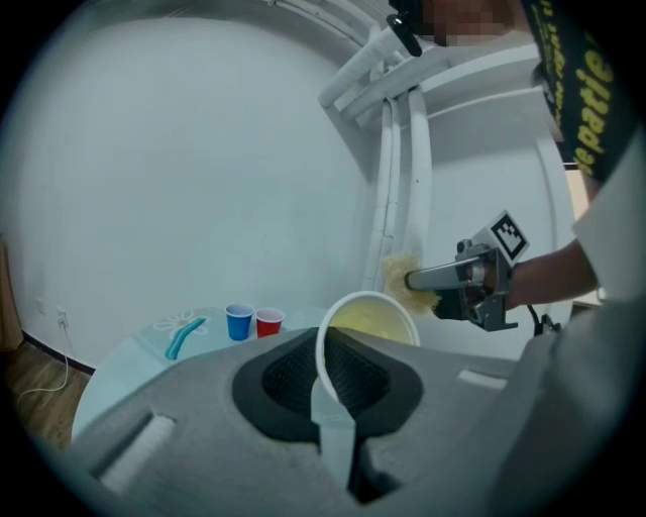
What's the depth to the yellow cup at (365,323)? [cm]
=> About 12.7 cm.
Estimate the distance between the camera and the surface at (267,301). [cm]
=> About 75.3 cm.
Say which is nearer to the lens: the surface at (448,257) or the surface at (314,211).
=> The surface at (448,257).
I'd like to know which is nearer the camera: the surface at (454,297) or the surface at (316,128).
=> The surface at (454,297).
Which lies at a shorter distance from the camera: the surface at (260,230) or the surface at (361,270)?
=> The surface at (260,230).
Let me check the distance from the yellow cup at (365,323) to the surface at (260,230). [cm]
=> About 69.9 cm.
